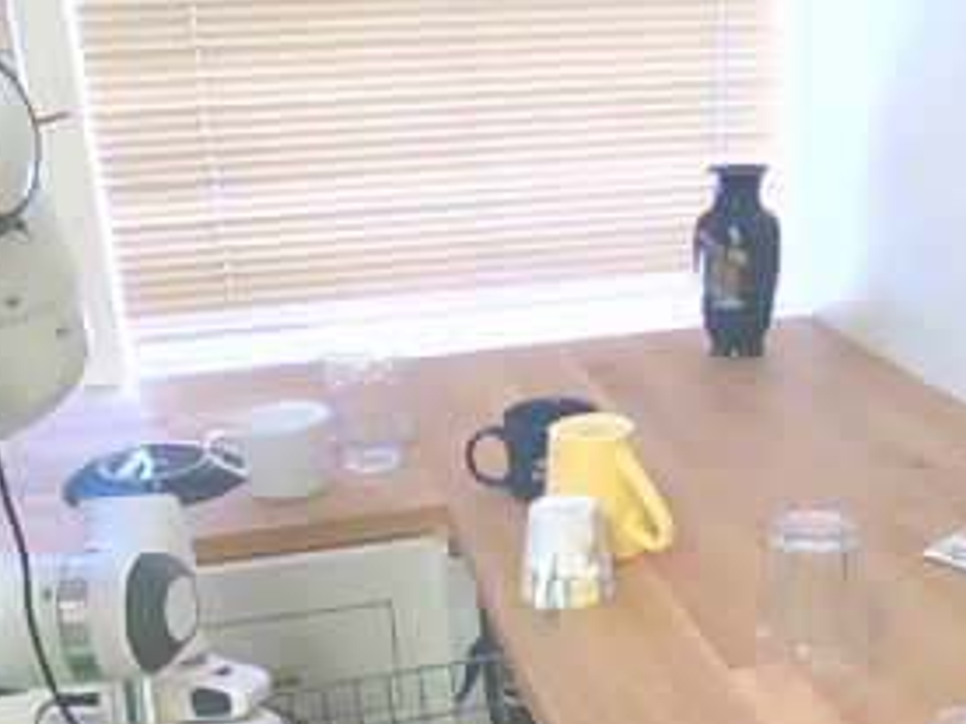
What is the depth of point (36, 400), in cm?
81.1
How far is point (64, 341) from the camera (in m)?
0.800
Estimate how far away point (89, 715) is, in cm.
108.3
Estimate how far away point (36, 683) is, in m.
0.951
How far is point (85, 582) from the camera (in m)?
0.932
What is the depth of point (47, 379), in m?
0.804
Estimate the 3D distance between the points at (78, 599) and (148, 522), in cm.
9.8
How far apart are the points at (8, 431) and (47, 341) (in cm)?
7.1
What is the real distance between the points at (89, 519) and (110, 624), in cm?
11.3
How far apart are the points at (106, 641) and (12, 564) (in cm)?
9.0
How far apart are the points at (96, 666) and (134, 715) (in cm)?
10.2
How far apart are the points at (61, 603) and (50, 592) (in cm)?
1.1
